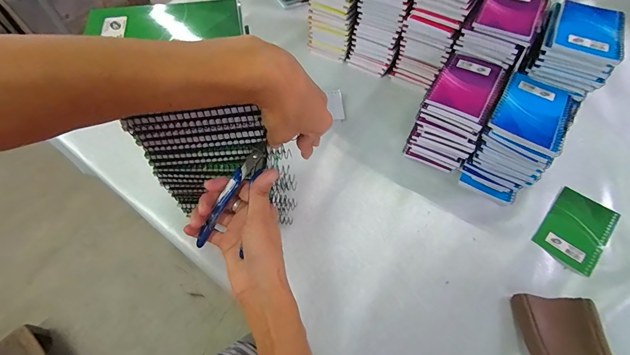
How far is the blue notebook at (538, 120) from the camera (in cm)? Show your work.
Edges: (499, 99), (568, 128)
Real size ≈ 10.7 cm
Size in the image = √((568 − 499)² + (128 − 99)²) = 75 px
Focal length ≈ 310 px
Distance = focal length × real size ÷ size in the image = 310 × 10.7 ÷ 75 = 44.2 cm
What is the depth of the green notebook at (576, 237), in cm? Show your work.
Edges: (592, 200), (560, 261)
Real size ≈ 10.3 cm
Size in the image = √((592 − 560)² + (261 − 200)²) = 69 px
Distance = focal length × real size ÷ size in the image = 310 × 10.3 ÷ 69 = 46.3 cm
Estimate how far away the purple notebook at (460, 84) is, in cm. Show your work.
Edges: (439, 74), (496, 99)
Real size ≈ 9.6 cm
Size in the image = √((496 − 439)² + (99 − 74)²) = 62 px
Distance = focal length × real size ÷ size in the image = 310 × 9.6 ÷ 62 = 48.0 cm
